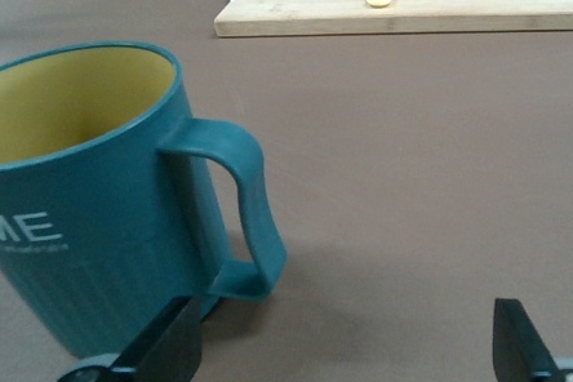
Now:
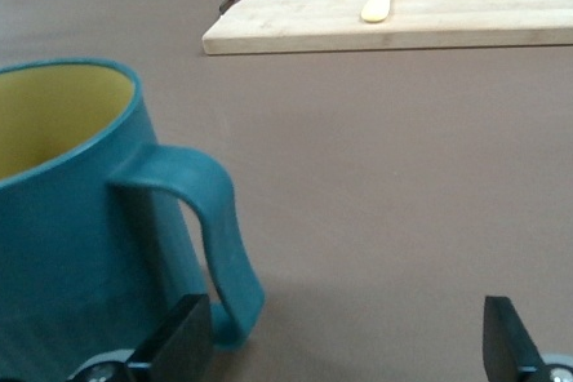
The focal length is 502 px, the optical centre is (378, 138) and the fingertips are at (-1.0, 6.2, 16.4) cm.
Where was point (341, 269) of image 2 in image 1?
[352, 234]
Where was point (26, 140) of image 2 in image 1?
[72, 115]
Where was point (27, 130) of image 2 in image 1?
[73, 107]
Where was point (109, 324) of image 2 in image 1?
[155, 272]
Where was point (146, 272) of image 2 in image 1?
[186, 230]
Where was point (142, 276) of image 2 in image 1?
[183, 234]
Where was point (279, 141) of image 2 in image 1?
[292, 119]
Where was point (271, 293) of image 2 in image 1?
[291, 254]
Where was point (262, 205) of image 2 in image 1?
[279, 177]
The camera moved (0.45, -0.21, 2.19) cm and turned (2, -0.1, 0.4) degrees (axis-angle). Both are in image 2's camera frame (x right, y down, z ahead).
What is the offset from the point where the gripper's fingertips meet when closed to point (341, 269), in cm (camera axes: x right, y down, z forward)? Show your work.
Same point in image 1: (352, 234)
Lens distortion: small
Without the rotation = (352, 234) rotated by (-2, 0.1, -0.4) degrees = (353, 252)
Disparity in y = 252 - 269 = -17 px
Pixels from centre = 252 - 138 = 114 px
Depth = (focal length * move down - pixels from centre * move ahead) / disparity = (502 * (-0.21) - 114 * 2.19) / (-17) = (-105.42 - 249.66) / (-17) = -355.08 / (-17) = 20.9 cm
Right of the camera = (x - centre x) * depth / focal length = (341 - 378) * 20.9 / 502 = -1.5 cm
Down from the camera = (y - centre y) * depth / focal length = (269 - 138) * 20.9 / 502 = 5.5 cm
Offset = (right, down, depth) - fingertips = (-1.5, 5.5, 20.9) - (-1.0, 6.2, 16.4) = (-0.5, -0.7, 4.5) cm
Is that point where the fingertips would close? no
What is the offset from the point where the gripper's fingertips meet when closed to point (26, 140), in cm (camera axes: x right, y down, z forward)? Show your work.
Same point in image 1: (72, 115)
Lens distortion: small
Without the rotation = (72, 115) rotated by (-2, 0.1, -0.4) degrees = (73, 135)
Disparity in x = 73 - 26 = 47 px
Pixels from centre = 73 - 378 = -305 px
Depth = (focal length * move right - pixels from centre * move ahead) / disparity = (502 * 0.45 - (-305) * 2.19) / 47 = (225.9 - (-667.95)) / 47 = 893.85 / 47 = 19.0 cm
Right of the camera: about -13.5 cm
Down from the camera: about 0.1 cm
Offset = (right, down, depth) - fingertips = (-13.5, 0.1, 19.0) - (-1.0, 6.2, 16.4) = (-12.5, -6.1, 2.6) cm
Is that point where the fingertips would close? no
